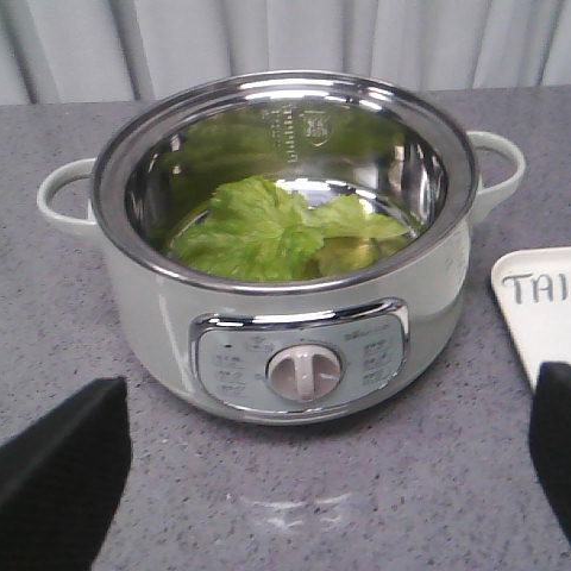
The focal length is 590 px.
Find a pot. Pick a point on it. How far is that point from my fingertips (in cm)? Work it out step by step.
Where the fingertips would meet: at (326, 407), depth ~ 12.0 cm
Pot: at (312, 350), depth ~ 29.8 cm
Ahead = object depth - fingertip depth = 29.8 - 12.0 = 17.8 cm
Right of the fingertips ~ -0.7 cm
Down from the fingertips ~ 1.6 cm
Total distance = sqrt(ahead**2 + right**2 + down**2) = sqrt(17.8**2 + (-0.7)**2 + 1.6**2) = 17.9 cm
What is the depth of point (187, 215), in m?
0.433
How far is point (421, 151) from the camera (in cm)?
40.8
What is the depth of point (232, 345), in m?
0.300
